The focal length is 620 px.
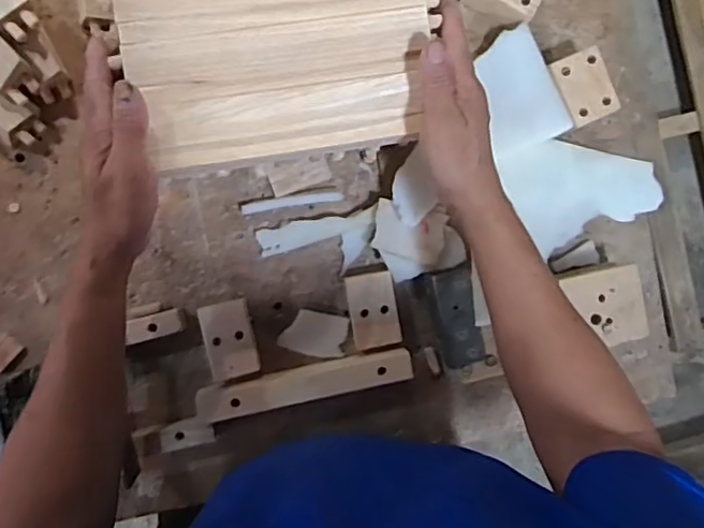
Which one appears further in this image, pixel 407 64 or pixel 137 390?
pixel 137 390

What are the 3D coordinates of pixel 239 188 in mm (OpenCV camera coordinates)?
(-119, -81, 667)

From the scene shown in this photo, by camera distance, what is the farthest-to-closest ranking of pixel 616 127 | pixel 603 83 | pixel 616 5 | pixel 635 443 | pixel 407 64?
pixel 616 5 > pixel 616 127 > pixel 603 83 > pixel 407 64 > pixel 635 443

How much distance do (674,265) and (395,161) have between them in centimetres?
105.7

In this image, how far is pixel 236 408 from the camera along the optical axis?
2.077 ft

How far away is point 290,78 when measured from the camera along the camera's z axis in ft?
1.665

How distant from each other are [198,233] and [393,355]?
9.62 inches

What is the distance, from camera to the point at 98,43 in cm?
50.4

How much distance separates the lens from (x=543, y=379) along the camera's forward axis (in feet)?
1.515

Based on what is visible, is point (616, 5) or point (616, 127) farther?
point (616, 5)

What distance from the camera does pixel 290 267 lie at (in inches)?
26.52

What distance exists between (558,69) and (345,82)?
26.5 centimetres

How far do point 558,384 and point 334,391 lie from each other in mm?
248

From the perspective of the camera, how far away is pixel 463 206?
1.627ft

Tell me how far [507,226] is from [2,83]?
49.3 centimetres

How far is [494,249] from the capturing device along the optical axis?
0.495 metres

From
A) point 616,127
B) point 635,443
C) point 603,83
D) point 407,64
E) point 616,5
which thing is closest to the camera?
point 635,443

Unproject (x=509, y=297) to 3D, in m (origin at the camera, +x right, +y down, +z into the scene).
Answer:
(0.122, 0.026, 0.485)

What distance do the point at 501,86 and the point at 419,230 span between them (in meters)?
0.180

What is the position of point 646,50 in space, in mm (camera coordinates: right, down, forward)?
(691, -500, 1459)

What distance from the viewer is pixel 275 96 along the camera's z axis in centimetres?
50.8

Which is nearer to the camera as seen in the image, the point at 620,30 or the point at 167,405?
the point at 167,405

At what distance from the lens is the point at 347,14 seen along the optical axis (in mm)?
513
